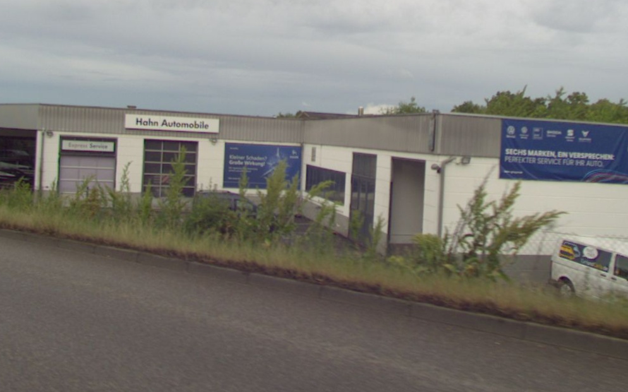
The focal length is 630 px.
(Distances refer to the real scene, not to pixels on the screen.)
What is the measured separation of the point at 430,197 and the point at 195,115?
18073 mm

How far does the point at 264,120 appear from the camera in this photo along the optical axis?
120 ft

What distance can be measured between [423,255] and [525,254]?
5.01 meters

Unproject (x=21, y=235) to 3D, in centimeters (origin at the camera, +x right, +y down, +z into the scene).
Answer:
(-475, 62, 1012)

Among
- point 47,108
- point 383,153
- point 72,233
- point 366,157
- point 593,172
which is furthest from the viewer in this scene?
point 47,108

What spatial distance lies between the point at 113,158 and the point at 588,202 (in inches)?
945

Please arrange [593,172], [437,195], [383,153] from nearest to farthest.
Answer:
[437,195] < [593,172] < [383,153]

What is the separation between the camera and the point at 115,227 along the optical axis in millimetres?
9157

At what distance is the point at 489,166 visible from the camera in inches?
846

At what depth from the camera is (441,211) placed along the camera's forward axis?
21.1 metres

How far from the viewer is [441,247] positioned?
2116cm

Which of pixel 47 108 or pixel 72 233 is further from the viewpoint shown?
pixel 47 108

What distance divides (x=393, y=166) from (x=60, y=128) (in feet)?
62.7

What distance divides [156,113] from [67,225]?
85.1 feet

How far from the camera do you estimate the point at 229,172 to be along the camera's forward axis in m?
36.4

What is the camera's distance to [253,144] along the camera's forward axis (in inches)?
1443

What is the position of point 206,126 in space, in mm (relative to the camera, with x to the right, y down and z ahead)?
(-6141, -3848, 35561)

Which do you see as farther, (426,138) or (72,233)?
(426,138)

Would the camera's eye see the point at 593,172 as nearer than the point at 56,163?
Yes

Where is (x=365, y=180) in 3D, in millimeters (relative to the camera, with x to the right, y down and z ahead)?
(2226, -668, 27488)

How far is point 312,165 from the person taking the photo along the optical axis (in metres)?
35.6

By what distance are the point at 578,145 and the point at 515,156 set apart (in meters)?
2.41

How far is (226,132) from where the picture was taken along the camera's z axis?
1420 inches
